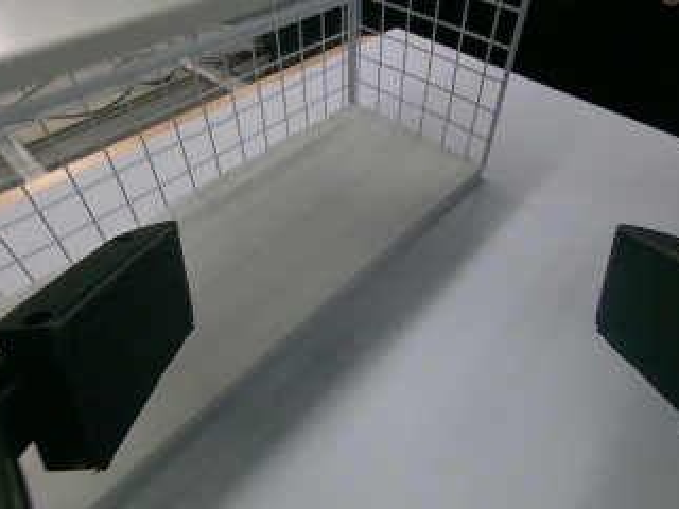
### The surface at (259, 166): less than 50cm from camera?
Yep.

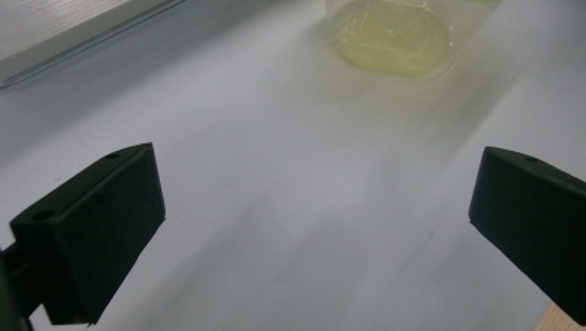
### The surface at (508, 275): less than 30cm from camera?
Yep.

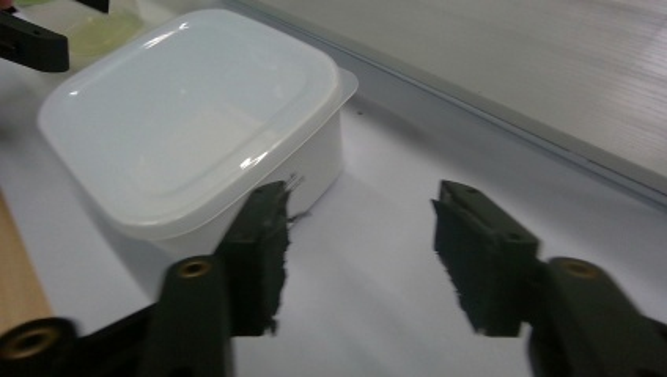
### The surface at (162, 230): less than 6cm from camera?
Nope.

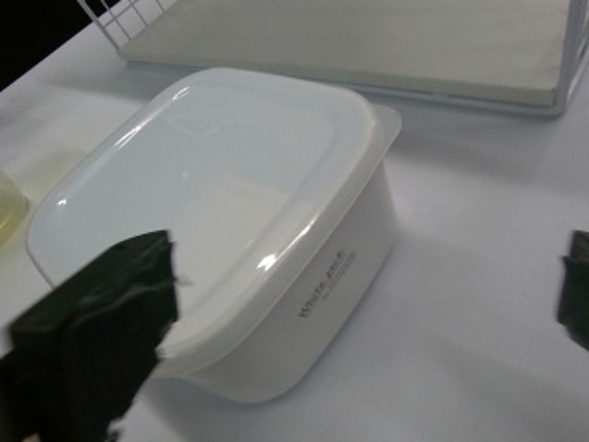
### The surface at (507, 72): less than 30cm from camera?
Yep.

